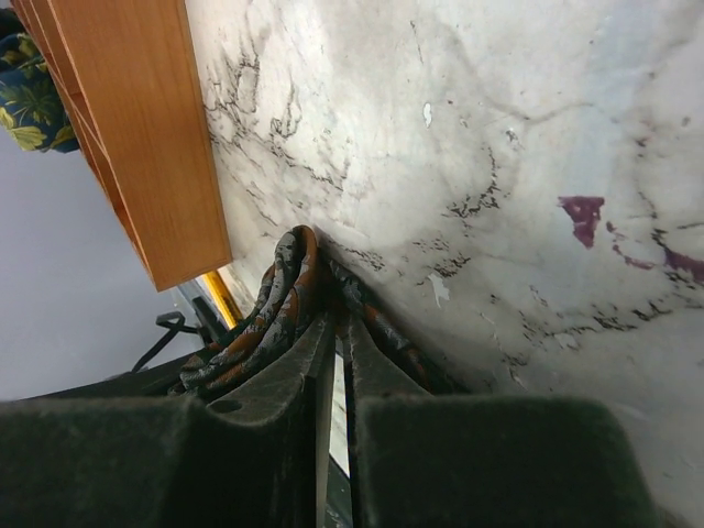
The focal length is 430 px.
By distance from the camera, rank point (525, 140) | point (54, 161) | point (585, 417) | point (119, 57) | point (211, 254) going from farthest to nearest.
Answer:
point (54, 161)
point (211, 254)
point (119, 57)
point (525, 140)
point (585, 417)

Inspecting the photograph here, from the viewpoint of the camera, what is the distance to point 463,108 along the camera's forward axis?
3.31 inches

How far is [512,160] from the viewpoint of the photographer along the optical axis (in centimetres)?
8.0

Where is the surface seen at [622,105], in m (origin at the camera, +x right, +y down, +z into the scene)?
(0.038, -0.023, 0.061)

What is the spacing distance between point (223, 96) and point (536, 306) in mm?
158

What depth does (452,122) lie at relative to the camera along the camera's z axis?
88 mm

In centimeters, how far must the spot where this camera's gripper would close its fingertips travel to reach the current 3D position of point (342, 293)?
1.1

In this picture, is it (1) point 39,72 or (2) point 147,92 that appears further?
(1) point 39,72

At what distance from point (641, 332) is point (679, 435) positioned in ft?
0.064

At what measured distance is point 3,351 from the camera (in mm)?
558

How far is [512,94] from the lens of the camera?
2.94 inches

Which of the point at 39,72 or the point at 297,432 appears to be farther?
the point at 39,72

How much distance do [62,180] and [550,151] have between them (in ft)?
1.912

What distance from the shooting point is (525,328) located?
0.306 ft

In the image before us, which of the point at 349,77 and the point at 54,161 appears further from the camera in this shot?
the point at 54,161

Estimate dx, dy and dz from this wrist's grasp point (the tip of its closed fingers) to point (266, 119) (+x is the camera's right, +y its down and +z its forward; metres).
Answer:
(-0.027, -0.074, 0.010)

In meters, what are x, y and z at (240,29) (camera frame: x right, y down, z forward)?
(-0.040, -0.083, 0.148)

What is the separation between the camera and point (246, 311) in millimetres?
304

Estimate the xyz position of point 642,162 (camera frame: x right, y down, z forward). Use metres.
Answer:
(0.042, -0.015, 0.062)

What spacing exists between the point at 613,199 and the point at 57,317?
682mm

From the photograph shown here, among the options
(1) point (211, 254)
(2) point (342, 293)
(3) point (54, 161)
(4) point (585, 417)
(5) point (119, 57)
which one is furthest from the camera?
(3) point (54, 161)

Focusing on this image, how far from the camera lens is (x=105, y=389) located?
0.388ft

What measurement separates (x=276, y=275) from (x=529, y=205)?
0.090 m

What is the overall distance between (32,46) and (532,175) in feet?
1.384

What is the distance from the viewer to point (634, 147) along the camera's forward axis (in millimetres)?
62

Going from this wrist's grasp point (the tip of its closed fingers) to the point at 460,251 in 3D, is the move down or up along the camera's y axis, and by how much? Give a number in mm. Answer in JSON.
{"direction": "up", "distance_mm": 23}

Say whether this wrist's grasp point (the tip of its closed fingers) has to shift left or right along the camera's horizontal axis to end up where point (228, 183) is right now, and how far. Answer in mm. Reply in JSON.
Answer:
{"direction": "left", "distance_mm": 61}
